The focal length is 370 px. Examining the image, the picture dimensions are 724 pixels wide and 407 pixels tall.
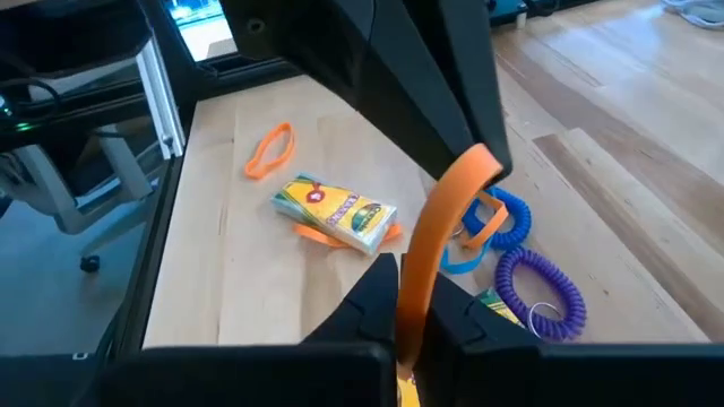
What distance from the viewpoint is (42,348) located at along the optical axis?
1.19 metres

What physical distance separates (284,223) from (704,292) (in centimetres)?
27.2

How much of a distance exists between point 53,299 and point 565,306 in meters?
1.71

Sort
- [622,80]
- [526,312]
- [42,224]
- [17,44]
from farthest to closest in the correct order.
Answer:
[42,224] → [622,80] → [526,312] → [17,44]

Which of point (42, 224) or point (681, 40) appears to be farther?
point (42, 224)

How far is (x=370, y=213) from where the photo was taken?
10.26 inches

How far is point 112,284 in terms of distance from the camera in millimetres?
1321

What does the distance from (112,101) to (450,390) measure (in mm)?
524

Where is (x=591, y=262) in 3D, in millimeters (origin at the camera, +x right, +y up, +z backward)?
(138, -38, -226)

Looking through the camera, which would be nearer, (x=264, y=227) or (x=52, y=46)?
(x=52, y=46)

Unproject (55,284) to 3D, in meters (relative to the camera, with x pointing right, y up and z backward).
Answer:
(-1.189, -0.310, -1.365)

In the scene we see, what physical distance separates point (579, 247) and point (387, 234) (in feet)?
0.41

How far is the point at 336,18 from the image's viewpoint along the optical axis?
0.07 m

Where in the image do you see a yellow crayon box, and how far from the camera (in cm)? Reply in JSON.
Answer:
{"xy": [335, 211], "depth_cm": 26.7}

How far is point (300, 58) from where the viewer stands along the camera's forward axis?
3.98 inches

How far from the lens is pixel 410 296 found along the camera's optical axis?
7.2 cm

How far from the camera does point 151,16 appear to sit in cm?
37.4

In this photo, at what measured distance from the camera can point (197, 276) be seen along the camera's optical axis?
266mm
